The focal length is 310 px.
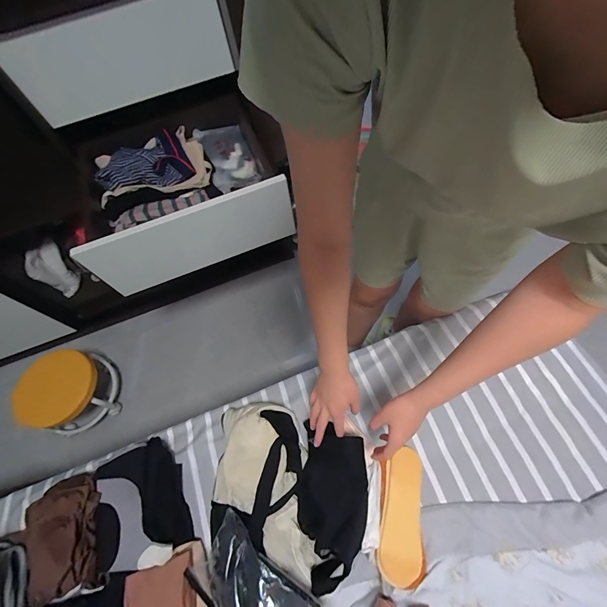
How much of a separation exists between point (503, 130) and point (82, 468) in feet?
2.945

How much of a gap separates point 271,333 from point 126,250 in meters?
0.700

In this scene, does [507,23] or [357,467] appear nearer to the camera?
[507,23]

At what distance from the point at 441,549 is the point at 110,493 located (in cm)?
59.9

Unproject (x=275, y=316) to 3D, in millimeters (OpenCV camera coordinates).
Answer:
(-118, 55, 1294)

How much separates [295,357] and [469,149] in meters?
1.157

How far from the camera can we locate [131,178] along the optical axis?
793 mm

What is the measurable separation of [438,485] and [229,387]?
0.839m

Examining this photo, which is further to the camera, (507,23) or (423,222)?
(423,222)

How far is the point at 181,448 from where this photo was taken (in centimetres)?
66.7

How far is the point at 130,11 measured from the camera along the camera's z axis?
2.330ft

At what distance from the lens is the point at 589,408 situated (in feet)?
2.038

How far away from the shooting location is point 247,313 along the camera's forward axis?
1283 millimetres

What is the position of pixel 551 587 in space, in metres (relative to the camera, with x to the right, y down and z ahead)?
(0.395, 0.452, 0.496)

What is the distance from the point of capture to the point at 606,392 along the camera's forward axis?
0.635 metres

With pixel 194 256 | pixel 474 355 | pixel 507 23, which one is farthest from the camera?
pixel 194 256

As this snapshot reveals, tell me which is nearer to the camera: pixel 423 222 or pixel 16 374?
pixel 423 222

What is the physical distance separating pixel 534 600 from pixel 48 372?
1361 mm

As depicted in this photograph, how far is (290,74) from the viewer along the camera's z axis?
0.709ft

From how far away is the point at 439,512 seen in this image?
0.564 m

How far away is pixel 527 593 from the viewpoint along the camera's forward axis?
50.0cm

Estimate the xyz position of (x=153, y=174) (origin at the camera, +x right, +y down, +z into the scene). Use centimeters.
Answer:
(-38.8, -33.4, 80.7)

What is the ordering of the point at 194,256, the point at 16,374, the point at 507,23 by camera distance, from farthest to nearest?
1. the point at 16,374
2. the point at 194,256
3. the point at 507,23
